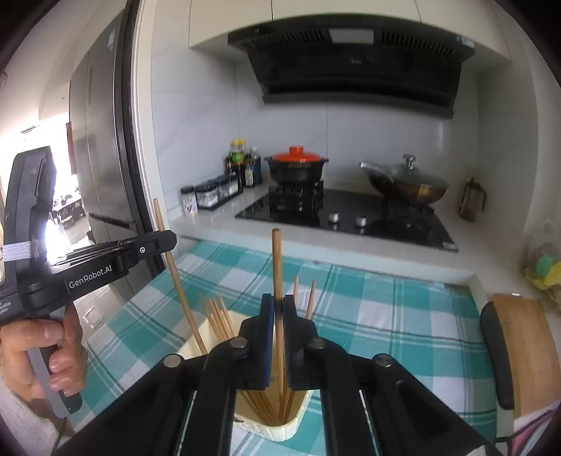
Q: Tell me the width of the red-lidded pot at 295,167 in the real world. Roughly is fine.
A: roughly 20 centimetres
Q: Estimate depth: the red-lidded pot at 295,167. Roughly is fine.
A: The camera is 72 centimetres from the red-lidded pot at 295,167.
